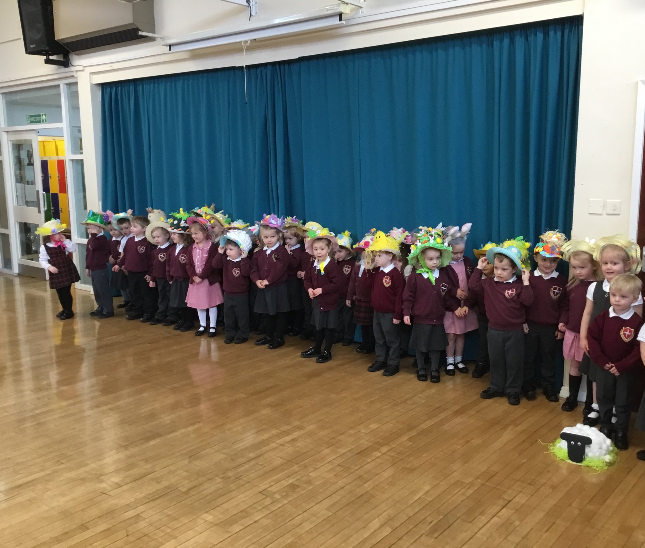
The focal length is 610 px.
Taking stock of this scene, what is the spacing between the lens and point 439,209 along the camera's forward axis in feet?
17.0

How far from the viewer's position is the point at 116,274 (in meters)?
7.13

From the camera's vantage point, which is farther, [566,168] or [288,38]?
[288,38]

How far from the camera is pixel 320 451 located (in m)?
3.57

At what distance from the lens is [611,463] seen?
3.38m

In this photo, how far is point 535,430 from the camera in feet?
12.5

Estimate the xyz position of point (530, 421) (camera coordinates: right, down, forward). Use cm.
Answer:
(135, 96, 395)

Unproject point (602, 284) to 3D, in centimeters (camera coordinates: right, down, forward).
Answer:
(177, 7, 386)

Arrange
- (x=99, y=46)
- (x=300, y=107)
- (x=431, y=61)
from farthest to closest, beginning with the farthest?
(x=99, y=46) > (x=300, y=107) > (x=431, y=61)

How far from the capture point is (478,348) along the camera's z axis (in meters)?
5.07

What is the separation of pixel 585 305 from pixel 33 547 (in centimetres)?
341

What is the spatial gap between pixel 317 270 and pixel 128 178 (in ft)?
11.7

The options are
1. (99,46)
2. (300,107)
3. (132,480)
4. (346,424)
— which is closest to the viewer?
(132,480)

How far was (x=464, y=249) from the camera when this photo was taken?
5.03 m

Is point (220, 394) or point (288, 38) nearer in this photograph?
point (220, 394)

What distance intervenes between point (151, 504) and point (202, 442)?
0.71 meters

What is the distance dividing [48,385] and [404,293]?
2.88 metres

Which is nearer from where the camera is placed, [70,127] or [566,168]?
[566,168]

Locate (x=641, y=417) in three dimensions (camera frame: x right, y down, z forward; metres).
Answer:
(1.80, 0.81, 3.43)

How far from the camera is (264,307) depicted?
18.8 ft

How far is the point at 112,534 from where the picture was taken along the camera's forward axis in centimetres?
279

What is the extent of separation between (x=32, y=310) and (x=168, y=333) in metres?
2.16

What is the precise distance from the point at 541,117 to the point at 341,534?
3.36 m
